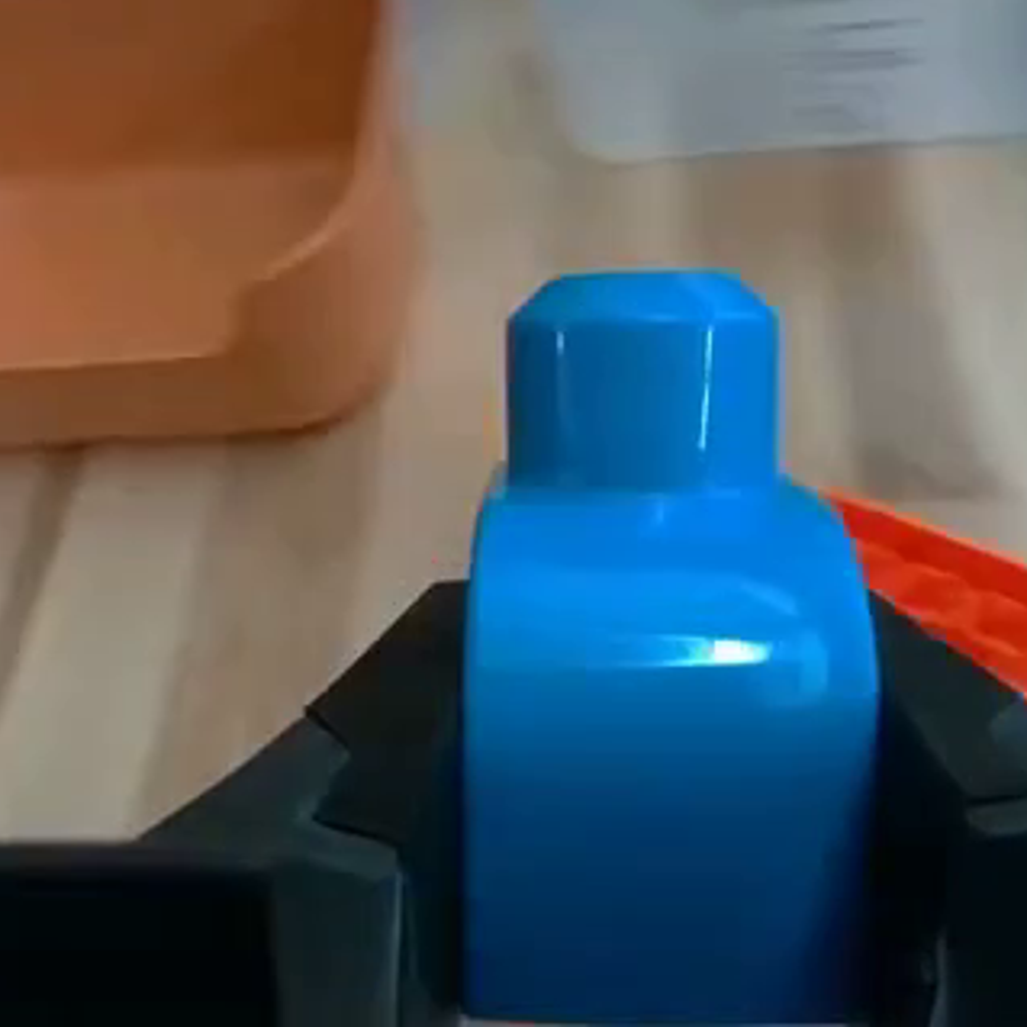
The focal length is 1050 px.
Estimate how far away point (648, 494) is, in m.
0.089
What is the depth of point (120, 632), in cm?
28.0
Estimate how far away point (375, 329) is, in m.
0.294
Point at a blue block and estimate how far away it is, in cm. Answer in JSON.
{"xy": [671, 642], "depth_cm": 7.7}
